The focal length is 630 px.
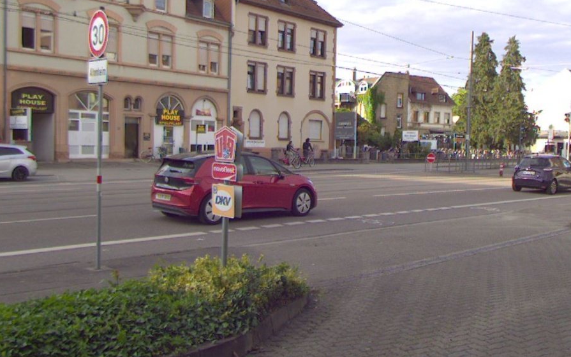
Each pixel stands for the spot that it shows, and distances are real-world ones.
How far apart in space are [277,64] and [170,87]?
34.7 feet

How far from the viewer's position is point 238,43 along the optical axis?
149 feet

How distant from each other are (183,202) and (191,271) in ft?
23.9

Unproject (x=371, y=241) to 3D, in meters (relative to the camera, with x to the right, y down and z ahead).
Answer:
(1.56, 1.09, 11.29)

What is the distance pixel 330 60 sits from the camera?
2100 inches

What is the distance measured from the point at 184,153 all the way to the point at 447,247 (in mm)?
5923

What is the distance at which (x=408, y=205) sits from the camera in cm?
1786

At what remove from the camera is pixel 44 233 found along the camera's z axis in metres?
11.4

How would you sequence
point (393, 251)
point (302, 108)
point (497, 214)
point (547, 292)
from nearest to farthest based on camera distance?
point (547, 292)
point (393, 251)
point (497, 214)
point (302, 108)

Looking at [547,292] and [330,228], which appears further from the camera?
[330,228]

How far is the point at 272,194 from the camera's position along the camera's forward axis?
1501 centimetres

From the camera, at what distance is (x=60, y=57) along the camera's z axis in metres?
35.6

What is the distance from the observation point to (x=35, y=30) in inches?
1355

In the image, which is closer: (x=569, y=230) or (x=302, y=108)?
(x=569, y=230)

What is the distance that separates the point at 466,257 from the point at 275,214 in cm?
623

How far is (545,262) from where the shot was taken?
9.14m

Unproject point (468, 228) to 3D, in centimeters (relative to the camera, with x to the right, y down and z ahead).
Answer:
(382, 101, 1296)

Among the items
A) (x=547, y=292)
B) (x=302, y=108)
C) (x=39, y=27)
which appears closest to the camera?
(x=547, y=292)

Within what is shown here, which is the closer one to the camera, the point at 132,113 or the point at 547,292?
the point at 547,292

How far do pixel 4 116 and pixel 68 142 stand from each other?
13.1 ft

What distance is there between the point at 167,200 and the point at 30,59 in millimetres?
24922

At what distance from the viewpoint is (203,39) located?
43255 millimetres

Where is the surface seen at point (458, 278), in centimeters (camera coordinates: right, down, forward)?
(224, 125, 807)
